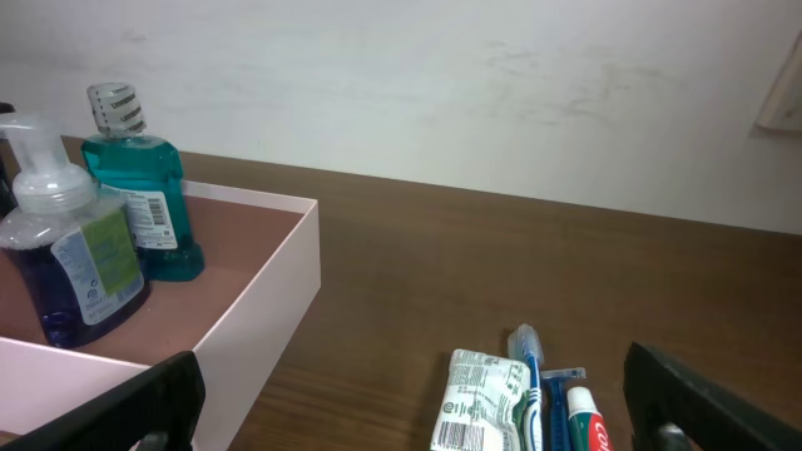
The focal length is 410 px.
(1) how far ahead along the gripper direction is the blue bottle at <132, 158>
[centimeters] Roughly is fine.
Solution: 23 cm
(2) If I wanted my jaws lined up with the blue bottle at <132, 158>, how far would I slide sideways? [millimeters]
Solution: left 206 mm
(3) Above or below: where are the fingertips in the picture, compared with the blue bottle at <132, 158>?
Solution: below
